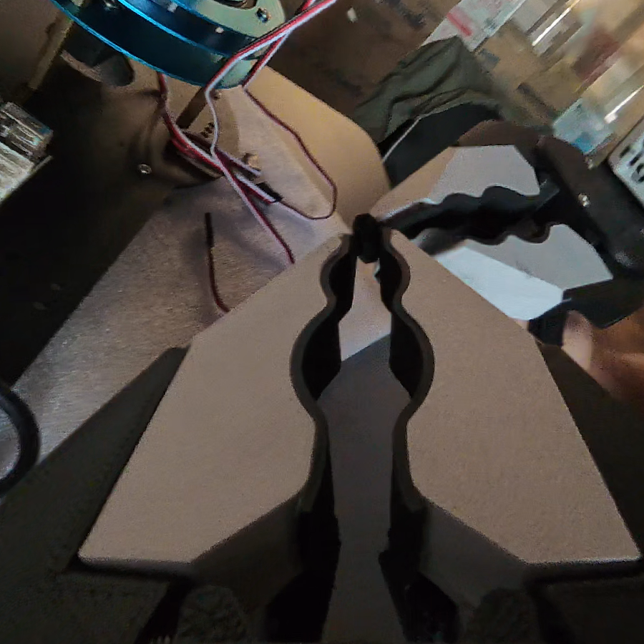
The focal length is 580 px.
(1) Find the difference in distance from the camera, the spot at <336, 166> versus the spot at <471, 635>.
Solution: Around 35.0 centimetres, I think.
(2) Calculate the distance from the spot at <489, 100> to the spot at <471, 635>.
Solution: It comes to 173.4 centimetres.
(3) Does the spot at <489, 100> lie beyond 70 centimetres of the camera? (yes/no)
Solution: yes
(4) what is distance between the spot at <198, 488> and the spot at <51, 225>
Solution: That's roughly 16.3 centimetres.
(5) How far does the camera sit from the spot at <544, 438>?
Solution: About 7.7 centimetres.
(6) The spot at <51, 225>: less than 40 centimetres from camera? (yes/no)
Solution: yes
